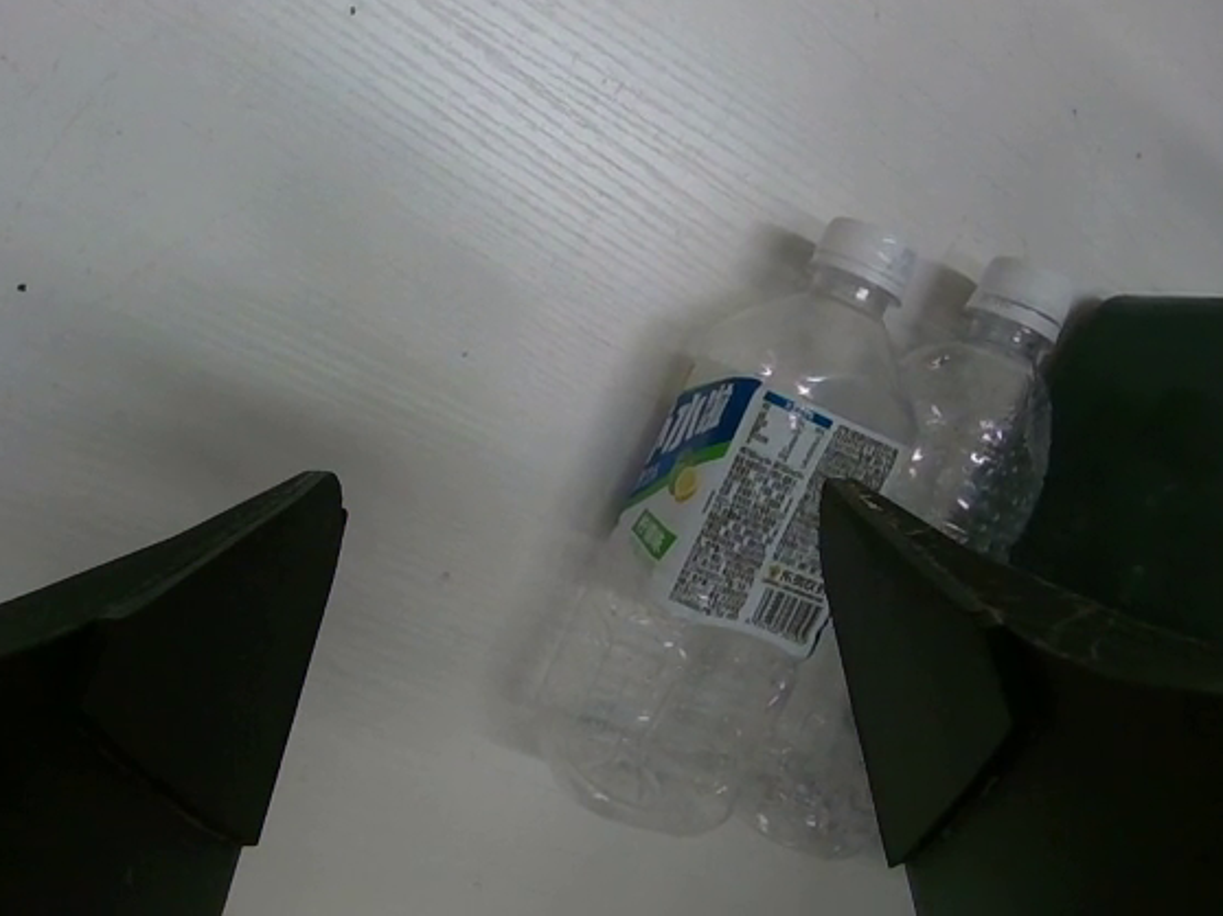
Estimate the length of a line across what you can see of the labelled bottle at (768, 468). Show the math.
Real span ≈ 19.4 cm
Opposite edges: (610, 817), (877, 228)
Span in the image = √((877 − 610)² + (817 − 228)²) = 647 px
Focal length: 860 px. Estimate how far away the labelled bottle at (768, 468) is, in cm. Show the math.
Distance = focal length × real span ÷ span in the image = 860 × 19.4 ÷ 647 = 25.8 cm
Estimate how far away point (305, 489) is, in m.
0.135
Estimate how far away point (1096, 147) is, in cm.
32.9
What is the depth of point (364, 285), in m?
0.262
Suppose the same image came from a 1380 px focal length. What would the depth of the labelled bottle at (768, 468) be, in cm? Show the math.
Distance = focal length × real span ÷ span in the image = 1380 × 19.4 ÷ 647 = 41.4 cm
